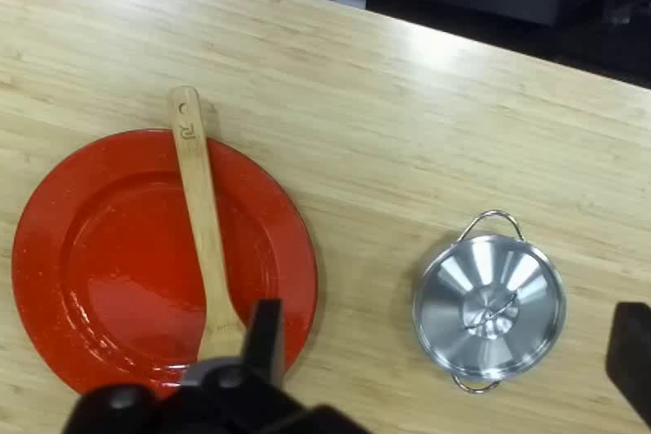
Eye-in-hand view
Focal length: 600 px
How broad is the lid at x=452, y=332?
1. 17 centimetres 2. 25 centimetres 3. 12 centimetres
Answer: 3. 12 centimetres
